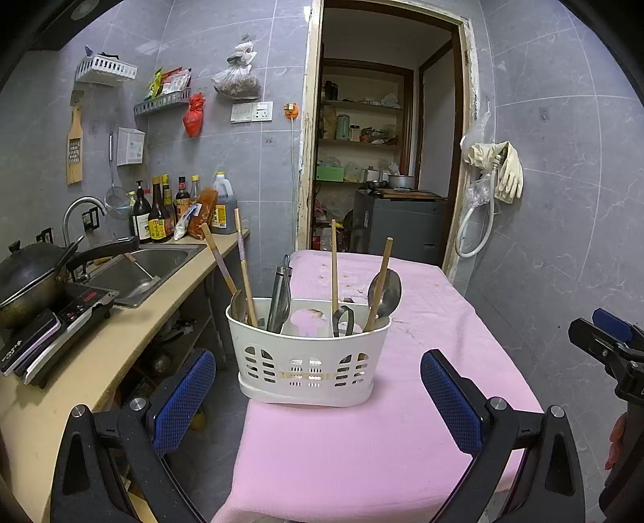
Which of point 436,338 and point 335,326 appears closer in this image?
point 335,326

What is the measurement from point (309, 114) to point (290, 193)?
1.109ft

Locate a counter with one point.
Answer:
(80, 362)

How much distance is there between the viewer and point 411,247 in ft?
4.62

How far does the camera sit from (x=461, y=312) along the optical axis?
0.52 meters

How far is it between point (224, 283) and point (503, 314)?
1.25 metres

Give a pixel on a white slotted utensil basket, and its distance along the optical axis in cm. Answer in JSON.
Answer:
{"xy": [308, 364], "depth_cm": 26.0}

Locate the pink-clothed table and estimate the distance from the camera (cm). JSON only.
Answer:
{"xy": [362, 442], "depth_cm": 25.0}

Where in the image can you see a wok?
(28, 277)

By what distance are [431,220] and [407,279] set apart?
870 mm

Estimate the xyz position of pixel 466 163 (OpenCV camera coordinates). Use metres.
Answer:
(0.648, -0.513, 0.852)

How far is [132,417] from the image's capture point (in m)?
0.05

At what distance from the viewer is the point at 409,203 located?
1.30 meters

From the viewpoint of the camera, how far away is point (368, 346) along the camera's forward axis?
0.26m

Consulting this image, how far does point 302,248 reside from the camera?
1.07m

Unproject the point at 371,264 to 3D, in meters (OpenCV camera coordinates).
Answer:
(0.158, -0.047, 0.723)

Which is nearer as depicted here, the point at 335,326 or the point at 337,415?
the point at 335,326

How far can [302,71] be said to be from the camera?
2.368ft

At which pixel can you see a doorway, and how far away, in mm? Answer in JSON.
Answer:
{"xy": [382, 161], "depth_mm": 2021}

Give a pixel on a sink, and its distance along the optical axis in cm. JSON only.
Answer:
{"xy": [171, 258], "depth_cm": 78.1}

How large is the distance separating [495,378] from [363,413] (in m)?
0.26

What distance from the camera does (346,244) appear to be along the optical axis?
1.96 metres

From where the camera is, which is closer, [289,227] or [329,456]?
[329,456]
